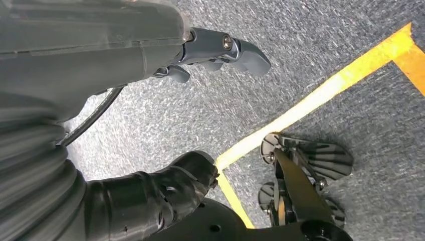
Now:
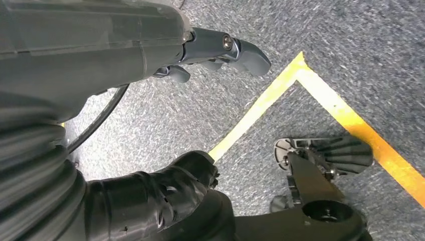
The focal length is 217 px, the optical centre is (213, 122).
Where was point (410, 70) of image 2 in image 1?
out of view
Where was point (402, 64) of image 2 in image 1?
out of view
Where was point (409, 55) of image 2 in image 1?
out of view
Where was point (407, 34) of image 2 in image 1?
out of view
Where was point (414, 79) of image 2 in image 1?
out of view
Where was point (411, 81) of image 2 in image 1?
out of view
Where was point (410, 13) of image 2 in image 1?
out of view
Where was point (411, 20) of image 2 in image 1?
out of view
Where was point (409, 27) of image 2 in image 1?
out of view
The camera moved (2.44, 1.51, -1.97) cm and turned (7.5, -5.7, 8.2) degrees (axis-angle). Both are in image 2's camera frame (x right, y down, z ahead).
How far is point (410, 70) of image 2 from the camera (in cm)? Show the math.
Same point in image 1: out of view, so can't triangulate
Depth by eye ≈ 15.4 cm
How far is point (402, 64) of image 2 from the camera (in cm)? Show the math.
Same point in image 1: out of view, so can't triangulate
Depth by eye ≈ 15.5 cm
